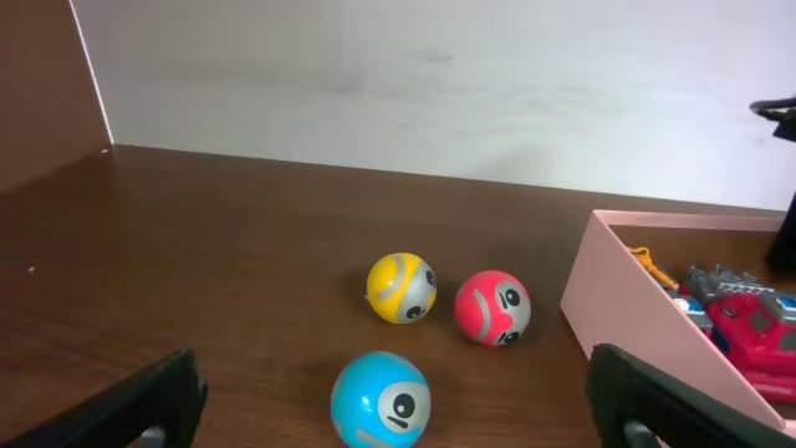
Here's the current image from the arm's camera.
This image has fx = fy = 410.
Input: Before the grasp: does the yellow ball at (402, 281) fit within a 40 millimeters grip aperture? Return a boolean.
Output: false
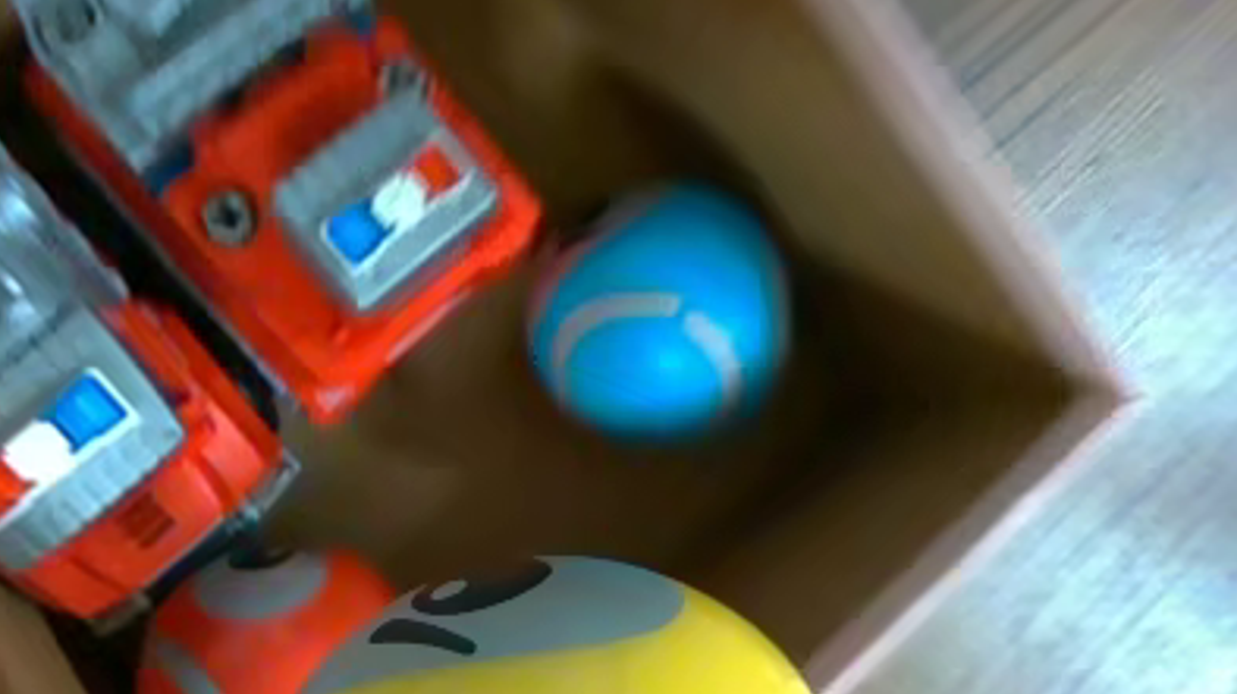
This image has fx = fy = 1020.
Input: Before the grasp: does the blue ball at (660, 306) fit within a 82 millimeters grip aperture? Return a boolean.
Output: true
